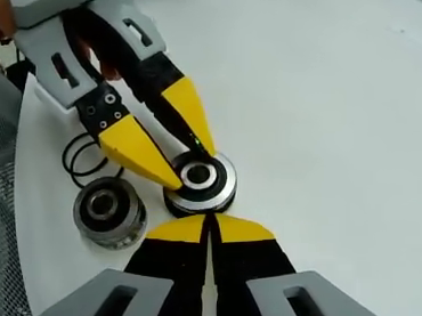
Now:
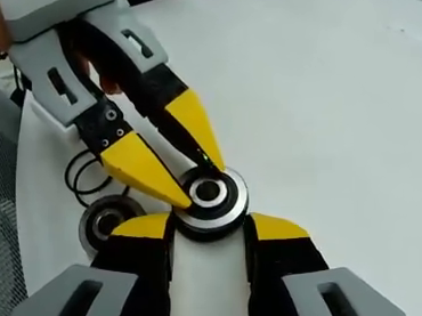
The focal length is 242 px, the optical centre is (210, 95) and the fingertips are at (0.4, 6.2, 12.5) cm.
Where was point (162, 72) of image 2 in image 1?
[160, 60]
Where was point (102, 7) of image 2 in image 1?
out of view
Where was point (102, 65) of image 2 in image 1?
[102, 52]
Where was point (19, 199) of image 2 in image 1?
[18, 179]
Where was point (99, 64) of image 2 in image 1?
[100, 51]
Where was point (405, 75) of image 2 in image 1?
[402, 77]
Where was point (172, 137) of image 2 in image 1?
[167, 122]
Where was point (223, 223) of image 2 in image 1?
[210, 206]
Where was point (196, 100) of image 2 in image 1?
[192, 88]
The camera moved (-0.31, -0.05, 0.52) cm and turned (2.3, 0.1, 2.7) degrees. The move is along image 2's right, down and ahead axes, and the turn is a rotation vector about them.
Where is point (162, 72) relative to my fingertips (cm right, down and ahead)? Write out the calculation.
Match in image 1: (160, 60)
Lens distortion: small
Without the rotation = (160, 60) rotated by (-2.3, -0.1, -2.7) degrees = (158, 72)
Shift in x = 158 - 162 = -4 px, too small to triangulate
Estimated depth ~ 13.5 cm
Right of the camera = (x - centre x) * depth / focal length = (162 - 210) * 13.5 / 242 = -2.7 cm
Down from the camera = (y - centre y) * depth / focal length = (72 - 95) * 13.5 / 242 = -1.3 cm
Offset = (right, down, depth) - fingertips = (-2.7, -1.3, 13.5) - (0.4, 6.2, 12.5) = (-3.1, -7.5, 1.0) cm
Would the fingertips close on that exact spot? no
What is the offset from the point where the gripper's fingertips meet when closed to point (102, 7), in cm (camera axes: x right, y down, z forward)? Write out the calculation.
Match in image 1: out of view, so can't triangulate
Estimated depth ~ 13.6 cm
Right of the camera ~ -6.9 cm
Down from the camera ~ -5.7 cm
Offset = (right, down, depth) - fingertips = (-6.9, -5.7, 13.6) - (0.4, 6.2, 12.5) = (-7.3, -11.9, 1.1) cm
Would the fingertips close on that exact spot? no
